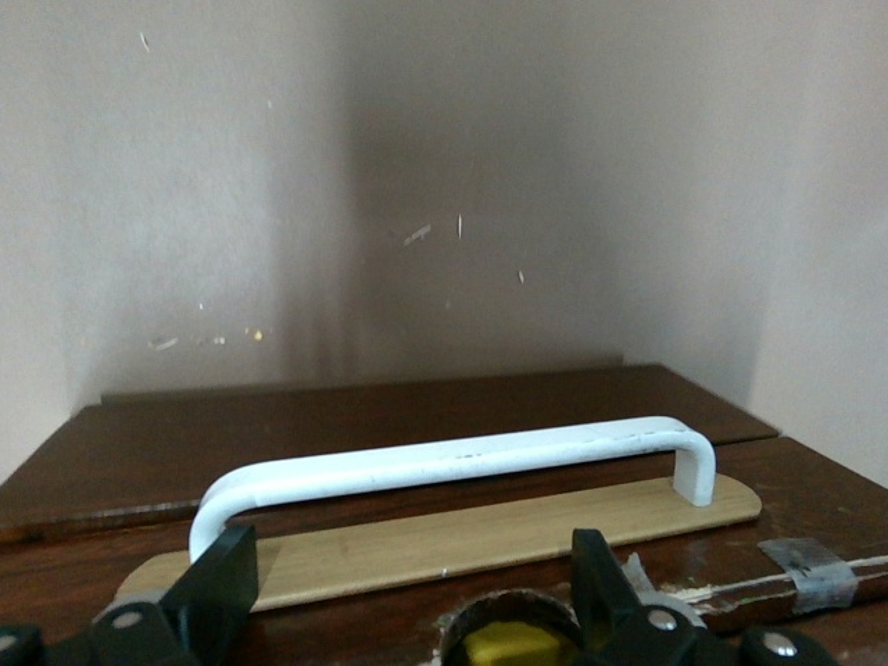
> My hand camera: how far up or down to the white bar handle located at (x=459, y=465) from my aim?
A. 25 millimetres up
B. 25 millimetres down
A.
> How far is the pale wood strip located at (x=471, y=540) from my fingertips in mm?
18 millimetres
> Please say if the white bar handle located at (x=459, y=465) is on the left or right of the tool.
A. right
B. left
A.
